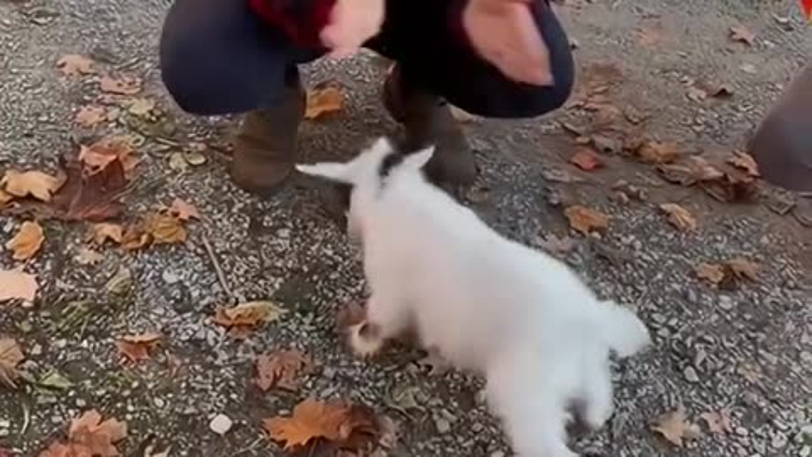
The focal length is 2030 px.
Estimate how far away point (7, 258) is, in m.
2.959
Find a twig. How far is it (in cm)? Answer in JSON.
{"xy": [217, 266], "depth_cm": 296.9}
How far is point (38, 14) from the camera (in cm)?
346.1
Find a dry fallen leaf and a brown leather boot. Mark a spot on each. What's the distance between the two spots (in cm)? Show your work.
Dry fallen leaf: pixel (322, 423), depth ≈ 274.5 cm
Brown leather boot: pixel (430, 131), depth ≈ 306.7 cm
Gap across the image ≈ 43.8 cm
Depth gap = 306.7 − 274.5 = 32.2 cm
Distance = √(gap across the image² + depth gap²) = √(43.8² + 32.2²) = 54.4 cm
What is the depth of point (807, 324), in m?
2.966
